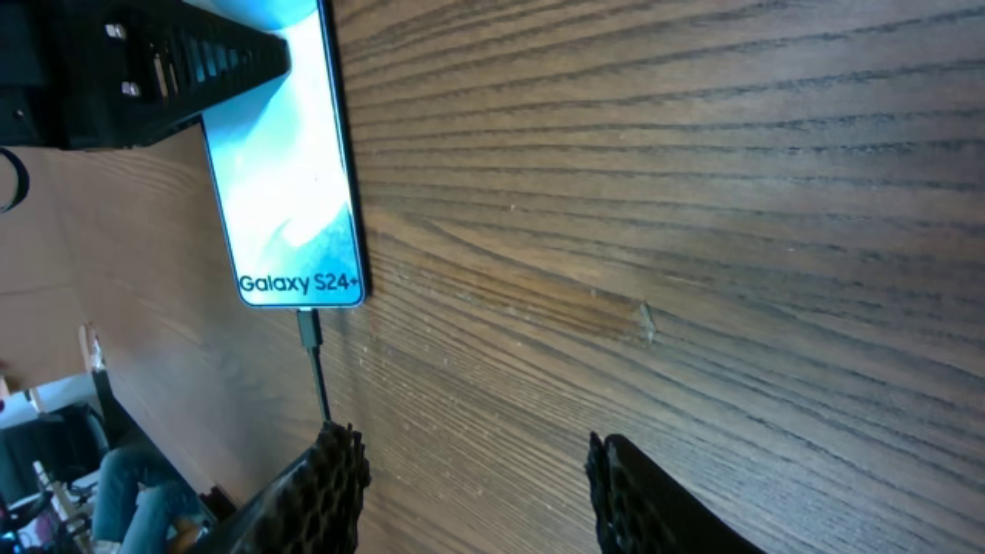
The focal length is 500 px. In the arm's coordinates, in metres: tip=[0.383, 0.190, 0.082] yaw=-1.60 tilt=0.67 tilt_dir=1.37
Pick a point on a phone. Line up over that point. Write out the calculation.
Phone: at (274, 130)
Going straight down, the gripper lands at: (660, 314)
Gap right in the picture ≈ -0.195 m
Gap up in the picture ≈ 0.053 m
Picture right, in the arm's axes = (cos(yaw), sin(yaw)) = (cos(-1.60), sin(-1.60)) = (-0.029, -1.000)
Picture up, in the arm's axes = (-sin(yaw), cos(yaw)) = (1.000, -0.029)
Move = gap right * picture right + gap up * picture up = -0.195 * (-0.029, -1.000) + 0.053 * (1.000, -0.029) = (0.059, 0.193) m
Goal = tip + move = (0.383, 0.190) + (0.059, 0.193) = (0.442, 0.383) m
Distance to move = sqrt(0.059^2 + 0.193^2) = 0.202 m
Already lined up (within 0.02 m)? 0.202 >= 0.02, so no
